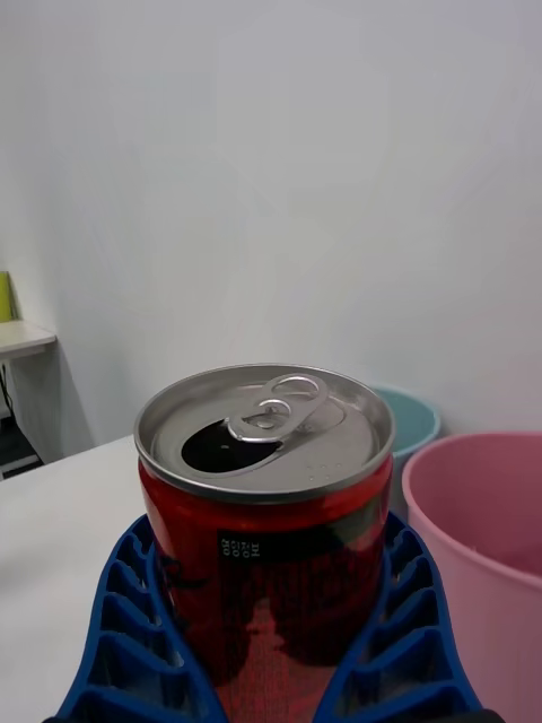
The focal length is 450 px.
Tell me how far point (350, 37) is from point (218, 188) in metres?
0.251

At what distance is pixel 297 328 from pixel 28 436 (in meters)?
2.488

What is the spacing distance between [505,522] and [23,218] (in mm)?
1578

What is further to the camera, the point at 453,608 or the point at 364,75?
the point at 364,75

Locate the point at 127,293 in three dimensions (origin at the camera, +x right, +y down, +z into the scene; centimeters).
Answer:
(-28.7, -14.8, 91.5)

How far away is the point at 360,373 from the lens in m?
0.472

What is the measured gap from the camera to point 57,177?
1084mm

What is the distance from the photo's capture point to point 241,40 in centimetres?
49.3

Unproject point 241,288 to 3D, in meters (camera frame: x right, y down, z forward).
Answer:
(-0.034, -0.104, 0.605)

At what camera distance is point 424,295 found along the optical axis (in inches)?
15.48

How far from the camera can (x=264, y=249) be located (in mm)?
547

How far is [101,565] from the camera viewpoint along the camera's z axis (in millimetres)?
560

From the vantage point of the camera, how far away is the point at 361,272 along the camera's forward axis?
0.440 meters

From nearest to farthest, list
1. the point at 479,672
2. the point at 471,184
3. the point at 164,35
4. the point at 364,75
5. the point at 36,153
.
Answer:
1. the point at 479,672
2. the point at 471,184
3. the point at 364,75
4. the point at 164,35
5. the point at 36,153

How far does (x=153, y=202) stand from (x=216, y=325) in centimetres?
25.0

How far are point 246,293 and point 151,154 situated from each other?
30.8 centimetres

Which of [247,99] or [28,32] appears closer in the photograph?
[247,99]

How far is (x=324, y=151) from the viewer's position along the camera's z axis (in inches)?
17.33

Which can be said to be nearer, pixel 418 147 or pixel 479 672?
pixel 479 672

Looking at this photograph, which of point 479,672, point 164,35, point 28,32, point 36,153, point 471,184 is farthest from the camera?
point 36,153

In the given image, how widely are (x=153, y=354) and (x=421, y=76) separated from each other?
2.207 ft

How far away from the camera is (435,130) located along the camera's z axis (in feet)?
1.149

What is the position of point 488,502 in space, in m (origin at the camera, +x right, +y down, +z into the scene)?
(0.172, 0.106, 0.341)
